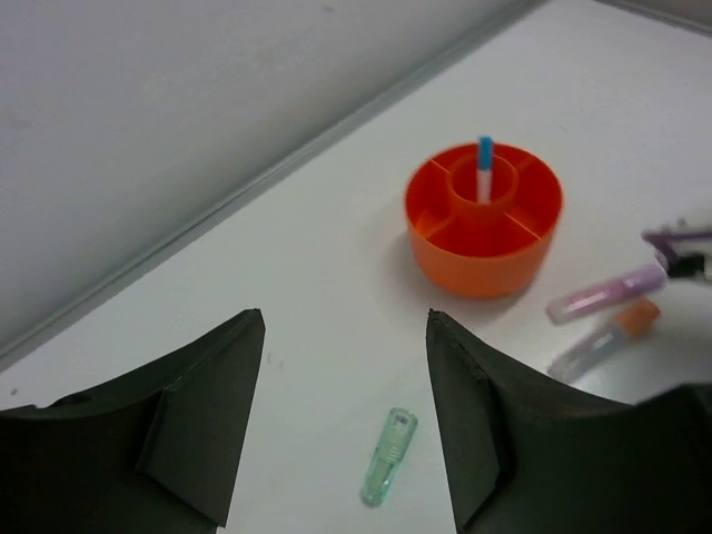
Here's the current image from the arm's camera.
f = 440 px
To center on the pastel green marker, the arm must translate right.
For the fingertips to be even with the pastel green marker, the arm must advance 3.9 cm.
